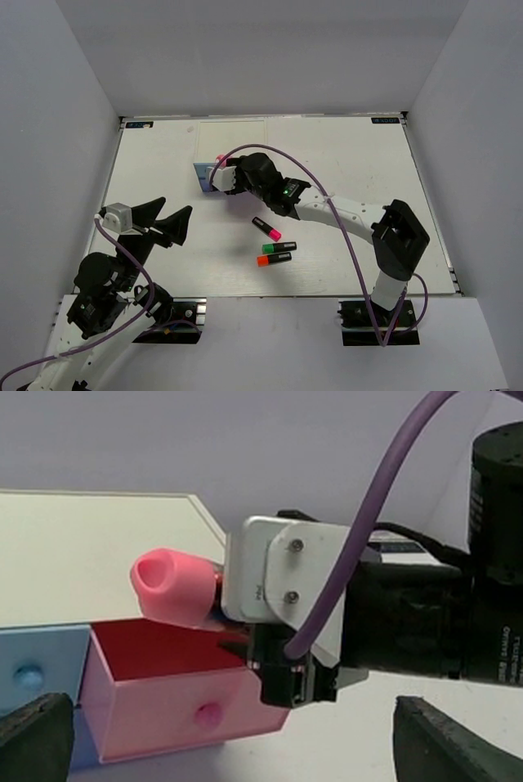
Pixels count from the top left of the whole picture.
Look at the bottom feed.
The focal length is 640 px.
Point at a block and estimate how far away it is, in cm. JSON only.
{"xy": [174, 584], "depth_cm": 34.4}
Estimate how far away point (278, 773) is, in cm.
58.7
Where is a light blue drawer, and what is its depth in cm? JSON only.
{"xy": [18, 674], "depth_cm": 42.0}
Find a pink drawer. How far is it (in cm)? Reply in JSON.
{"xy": [171, 701], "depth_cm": 42.3}
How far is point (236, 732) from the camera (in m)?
0.484
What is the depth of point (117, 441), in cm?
76.1
